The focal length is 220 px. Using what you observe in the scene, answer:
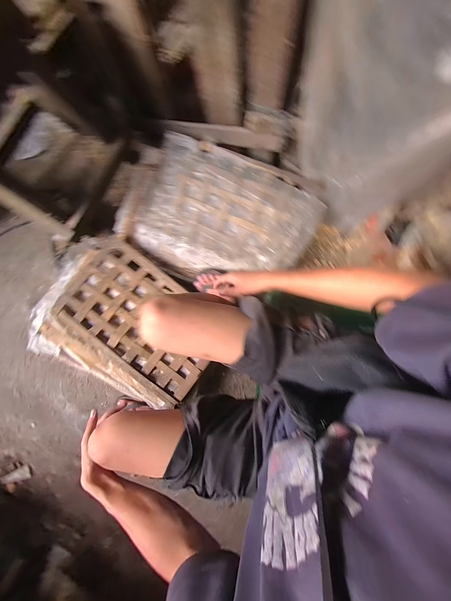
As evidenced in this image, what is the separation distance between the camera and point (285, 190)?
691 mm

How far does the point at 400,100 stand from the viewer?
0.428 m

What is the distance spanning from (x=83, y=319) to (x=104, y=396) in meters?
0.314

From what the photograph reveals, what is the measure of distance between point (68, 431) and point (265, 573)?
0.884 m

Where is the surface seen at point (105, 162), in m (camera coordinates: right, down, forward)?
(-0.417, -0.480, 0.764)

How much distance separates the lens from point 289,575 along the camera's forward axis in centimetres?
19.1

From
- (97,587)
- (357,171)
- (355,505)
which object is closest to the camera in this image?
(355,505)

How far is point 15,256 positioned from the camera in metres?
0.835

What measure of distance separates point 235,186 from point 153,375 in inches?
26.08

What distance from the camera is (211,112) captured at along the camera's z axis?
668 mm

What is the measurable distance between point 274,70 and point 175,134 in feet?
1.093

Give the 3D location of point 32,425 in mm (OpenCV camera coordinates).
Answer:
(-692, 448, 789)

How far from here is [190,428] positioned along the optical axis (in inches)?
14.95

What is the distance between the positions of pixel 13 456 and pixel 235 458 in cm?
91.0

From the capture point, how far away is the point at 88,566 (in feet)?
2.555

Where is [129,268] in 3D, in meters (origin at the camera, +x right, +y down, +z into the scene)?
(-0.314, -0.104, 0.720)

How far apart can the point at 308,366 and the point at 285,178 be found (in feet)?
2.031

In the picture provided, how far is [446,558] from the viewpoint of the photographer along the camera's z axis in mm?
121

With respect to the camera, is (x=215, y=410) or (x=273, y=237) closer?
(x=215, y=410)

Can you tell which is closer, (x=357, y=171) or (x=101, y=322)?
(x=357, y=171)

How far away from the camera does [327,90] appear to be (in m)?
0.456

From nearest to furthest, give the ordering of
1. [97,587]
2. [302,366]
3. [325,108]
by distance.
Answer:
[302,366], [325,108], [97,587]
